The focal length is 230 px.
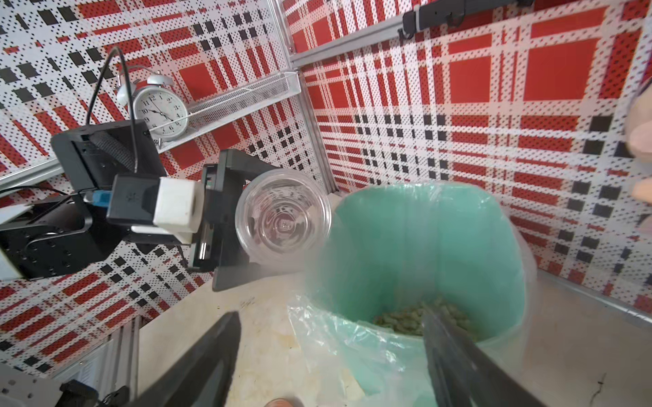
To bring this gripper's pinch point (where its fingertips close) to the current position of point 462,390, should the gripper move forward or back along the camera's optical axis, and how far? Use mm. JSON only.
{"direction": "back", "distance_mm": 25}

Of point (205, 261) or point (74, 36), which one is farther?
point (74, 36)

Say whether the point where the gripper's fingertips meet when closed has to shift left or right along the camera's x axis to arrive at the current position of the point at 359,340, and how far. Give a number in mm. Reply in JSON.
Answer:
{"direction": "right", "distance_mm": 27}

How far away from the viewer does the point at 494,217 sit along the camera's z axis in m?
0.266

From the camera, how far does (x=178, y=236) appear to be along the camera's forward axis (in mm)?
172

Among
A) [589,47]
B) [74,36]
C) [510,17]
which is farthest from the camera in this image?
[74,36]

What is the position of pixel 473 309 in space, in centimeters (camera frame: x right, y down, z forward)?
(22.7, 16.0, 35.7)

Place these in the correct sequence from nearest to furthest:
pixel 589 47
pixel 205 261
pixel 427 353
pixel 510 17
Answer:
pixel 427 353, pixel 205 261, pixel 589 47, pixel 510 17

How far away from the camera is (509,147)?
1.367 feet

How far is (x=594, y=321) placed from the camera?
363mm

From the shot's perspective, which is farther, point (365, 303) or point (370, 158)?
point (370, 158)

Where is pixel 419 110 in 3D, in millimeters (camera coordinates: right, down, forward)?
(205, -189, 512)

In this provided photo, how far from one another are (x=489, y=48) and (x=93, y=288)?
100.2 cm

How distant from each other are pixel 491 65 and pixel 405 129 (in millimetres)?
212

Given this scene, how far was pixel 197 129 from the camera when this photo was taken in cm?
58.6

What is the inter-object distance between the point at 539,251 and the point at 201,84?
888 millimetres

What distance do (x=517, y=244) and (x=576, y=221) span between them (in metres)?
0.310

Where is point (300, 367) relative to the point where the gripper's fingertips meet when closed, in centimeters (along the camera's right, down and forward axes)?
(-5.4, 24.7, 33.8)

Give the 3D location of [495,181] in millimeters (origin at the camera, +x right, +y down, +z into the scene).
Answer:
(343, -35, 468)

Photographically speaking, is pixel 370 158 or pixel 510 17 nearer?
pixel 510 17

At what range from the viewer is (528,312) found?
17.2 centimetres

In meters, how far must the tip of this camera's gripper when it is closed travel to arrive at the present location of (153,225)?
0.138

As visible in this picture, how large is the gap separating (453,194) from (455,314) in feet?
0.678

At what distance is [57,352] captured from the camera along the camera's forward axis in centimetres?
58.5

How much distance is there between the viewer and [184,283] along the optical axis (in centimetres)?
72.9

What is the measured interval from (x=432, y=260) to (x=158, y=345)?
2.214ft

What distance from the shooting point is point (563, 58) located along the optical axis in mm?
308
